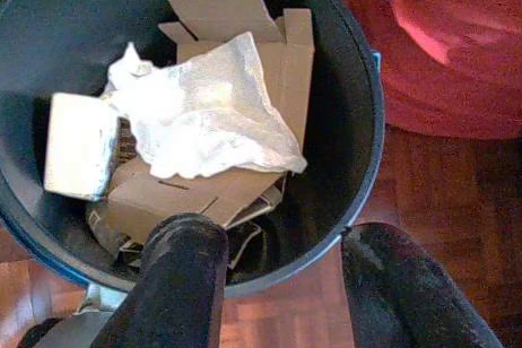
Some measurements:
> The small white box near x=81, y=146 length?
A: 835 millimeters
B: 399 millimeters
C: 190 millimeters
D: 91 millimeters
D: 91 millimeters
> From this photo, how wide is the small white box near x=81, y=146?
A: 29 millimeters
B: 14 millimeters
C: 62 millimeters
C: 62 millimeters
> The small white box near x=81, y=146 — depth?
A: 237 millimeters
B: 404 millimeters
B: 404 millimeters
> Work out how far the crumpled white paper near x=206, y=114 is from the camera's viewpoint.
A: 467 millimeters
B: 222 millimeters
A: 467 millimeters
